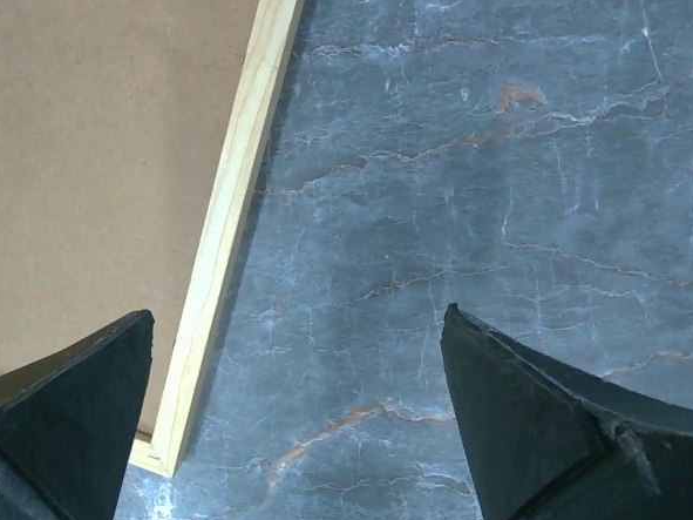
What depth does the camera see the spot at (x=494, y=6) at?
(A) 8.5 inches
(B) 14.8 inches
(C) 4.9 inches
(A) 8.5 inches
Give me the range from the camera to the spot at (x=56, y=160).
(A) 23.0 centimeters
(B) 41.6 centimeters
(A) 23.0 centimeters
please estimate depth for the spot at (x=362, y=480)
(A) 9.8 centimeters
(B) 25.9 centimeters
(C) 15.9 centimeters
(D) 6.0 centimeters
(B) 25.9 centimeters
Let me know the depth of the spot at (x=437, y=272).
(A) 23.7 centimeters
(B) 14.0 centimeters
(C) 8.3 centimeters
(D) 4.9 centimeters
(A) 23.7 centimeters
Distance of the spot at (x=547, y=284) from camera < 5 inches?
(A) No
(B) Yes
(A) No
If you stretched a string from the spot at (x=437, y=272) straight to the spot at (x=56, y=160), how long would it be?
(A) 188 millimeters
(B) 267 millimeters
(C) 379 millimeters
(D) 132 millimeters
(A) 188 millimeters
